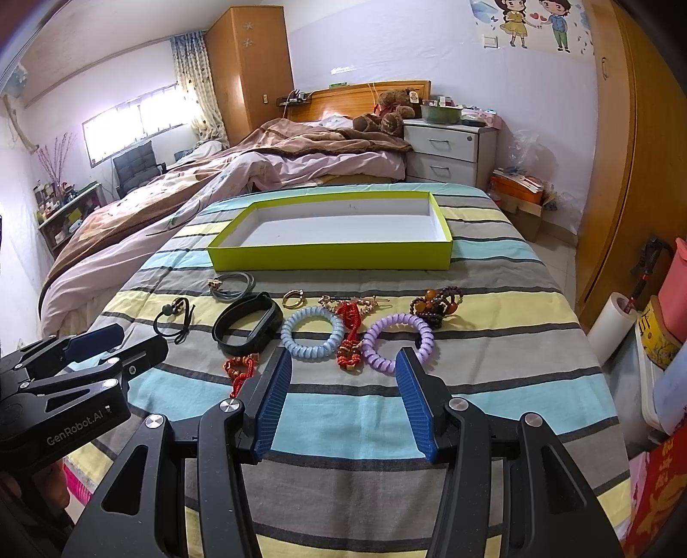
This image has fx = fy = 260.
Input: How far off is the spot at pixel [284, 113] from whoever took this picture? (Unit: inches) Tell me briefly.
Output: Roughly 81.8 in from the viewpoint.
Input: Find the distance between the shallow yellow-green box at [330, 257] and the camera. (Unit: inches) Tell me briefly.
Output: I'd say 10.6 in.
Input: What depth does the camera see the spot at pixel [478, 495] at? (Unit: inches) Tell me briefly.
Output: 1.6 in, roughly.
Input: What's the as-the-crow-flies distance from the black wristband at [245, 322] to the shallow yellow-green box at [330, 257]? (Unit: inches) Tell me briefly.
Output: The distance is about 4.2 in.
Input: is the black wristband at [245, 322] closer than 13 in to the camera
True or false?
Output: true
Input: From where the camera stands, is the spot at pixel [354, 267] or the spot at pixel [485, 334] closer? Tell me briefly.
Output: The spot at pixel [485, 334] is closer to the camera.
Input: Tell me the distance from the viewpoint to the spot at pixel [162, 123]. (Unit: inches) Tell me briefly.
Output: Somewhere near 76.6 in.
